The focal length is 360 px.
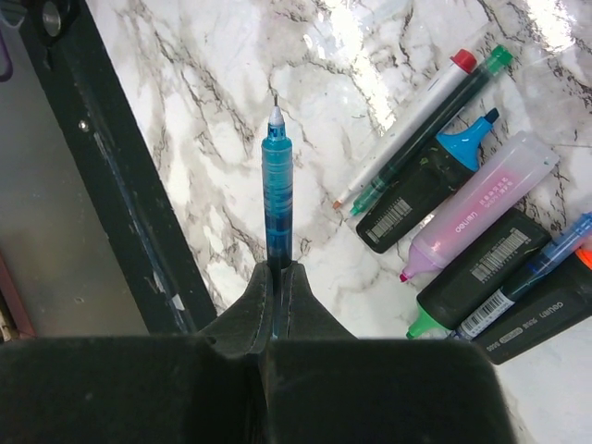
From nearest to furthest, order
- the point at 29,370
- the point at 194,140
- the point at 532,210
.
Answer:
the point at 29,370
the point at 532,210
the point at 194,140

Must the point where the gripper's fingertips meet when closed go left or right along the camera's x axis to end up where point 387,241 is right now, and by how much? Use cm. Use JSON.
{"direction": "right", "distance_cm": 5.9}

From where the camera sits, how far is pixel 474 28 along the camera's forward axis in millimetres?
175

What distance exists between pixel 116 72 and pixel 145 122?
5.5 cm

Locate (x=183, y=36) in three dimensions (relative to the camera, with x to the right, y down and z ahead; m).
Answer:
(-0.087, -0.143, 0.274)

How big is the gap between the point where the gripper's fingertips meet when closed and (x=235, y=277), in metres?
0.171

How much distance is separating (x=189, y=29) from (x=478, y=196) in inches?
9.23

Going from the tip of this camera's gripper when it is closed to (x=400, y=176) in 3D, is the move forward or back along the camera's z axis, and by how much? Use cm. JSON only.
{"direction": "forward", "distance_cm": 5.3}

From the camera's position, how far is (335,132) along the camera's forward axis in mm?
228

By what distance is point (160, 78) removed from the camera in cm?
29.8

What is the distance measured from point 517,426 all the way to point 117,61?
0.410 meters

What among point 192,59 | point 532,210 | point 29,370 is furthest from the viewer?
point 192,59

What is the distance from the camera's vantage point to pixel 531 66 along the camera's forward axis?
0.167 metres

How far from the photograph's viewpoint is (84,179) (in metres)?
0.398

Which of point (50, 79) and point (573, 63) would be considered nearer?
point (573, 63)

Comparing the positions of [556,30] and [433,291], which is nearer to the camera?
[556,30]

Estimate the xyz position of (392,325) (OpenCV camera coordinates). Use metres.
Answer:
(0.063, 0.067, 0.241)

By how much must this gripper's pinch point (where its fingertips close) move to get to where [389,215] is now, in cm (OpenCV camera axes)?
(5.9, -2.4, 6.0)

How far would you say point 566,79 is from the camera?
0.162 meters

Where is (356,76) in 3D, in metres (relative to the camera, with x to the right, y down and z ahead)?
(0.034, -0.086, 0.212)

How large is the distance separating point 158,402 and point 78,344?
10 millimetres

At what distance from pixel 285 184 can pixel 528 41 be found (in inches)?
5.60

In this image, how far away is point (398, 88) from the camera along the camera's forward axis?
0.661ft

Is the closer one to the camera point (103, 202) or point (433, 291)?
point (433, 291)

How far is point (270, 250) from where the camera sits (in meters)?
0.131

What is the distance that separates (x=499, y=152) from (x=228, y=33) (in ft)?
0.633

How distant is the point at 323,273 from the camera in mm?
261
